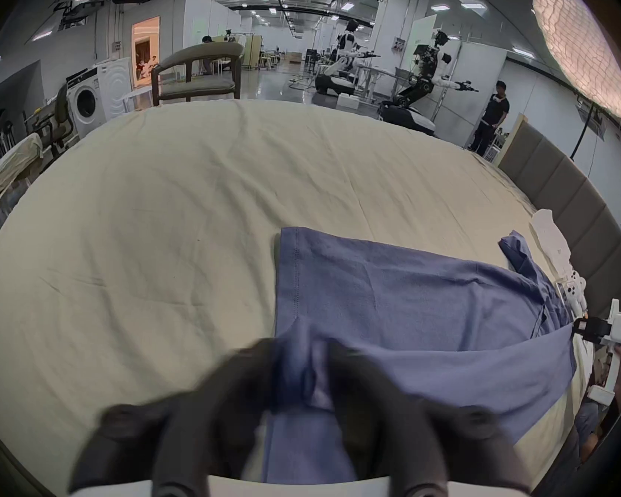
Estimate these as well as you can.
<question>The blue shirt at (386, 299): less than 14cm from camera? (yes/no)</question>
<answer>no</answer>
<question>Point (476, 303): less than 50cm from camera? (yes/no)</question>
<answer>yes</answer>
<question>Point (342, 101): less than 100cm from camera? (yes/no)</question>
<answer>no</answer>
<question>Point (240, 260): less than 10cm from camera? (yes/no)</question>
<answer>no</answer>
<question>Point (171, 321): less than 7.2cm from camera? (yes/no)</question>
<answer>no</answer>
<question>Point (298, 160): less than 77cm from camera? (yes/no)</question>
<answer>yes</answer>
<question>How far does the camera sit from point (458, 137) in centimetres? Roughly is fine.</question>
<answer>218cm</answer>
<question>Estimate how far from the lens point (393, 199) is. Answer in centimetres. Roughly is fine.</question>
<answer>32cm</answer>
